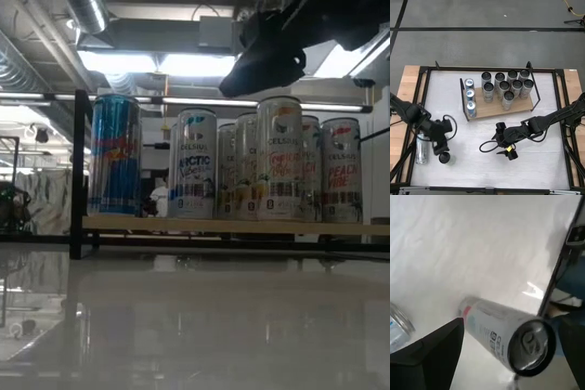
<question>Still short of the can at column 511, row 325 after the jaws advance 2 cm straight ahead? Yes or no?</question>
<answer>Yes</answer>
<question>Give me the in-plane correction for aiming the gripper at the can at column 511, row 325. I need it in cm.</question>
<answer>Right by 0.5 cm and down by 2.2 cm</answer>
